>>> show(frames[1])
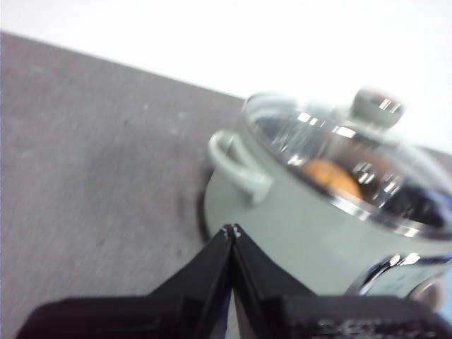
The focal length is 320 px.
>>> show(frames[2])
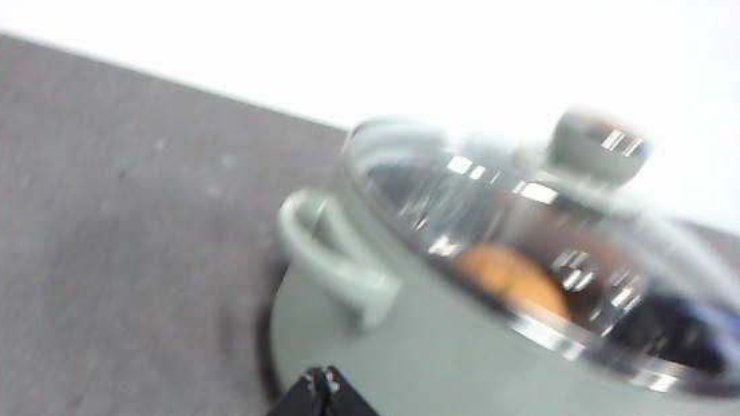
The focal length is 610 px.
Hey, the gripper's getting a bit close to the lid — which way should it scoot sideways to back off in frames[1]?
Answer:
Left.
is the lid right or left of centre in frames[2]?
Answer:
Right.
